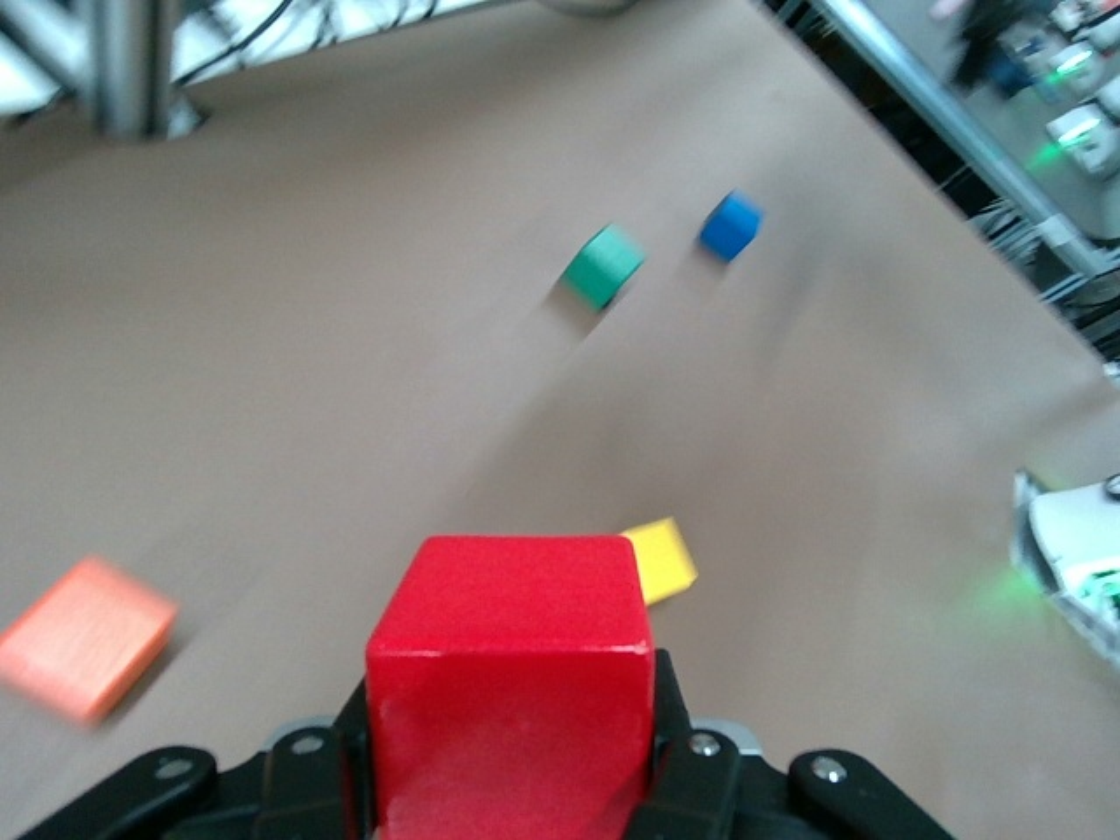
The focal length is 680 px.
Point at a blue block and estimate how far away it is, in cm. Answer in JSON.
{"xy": [732, 223], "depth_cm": 77.1}
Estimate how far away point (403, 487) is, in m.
0.472
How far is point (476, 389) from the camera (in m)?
0.541
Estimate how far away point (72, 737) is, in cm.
32.4
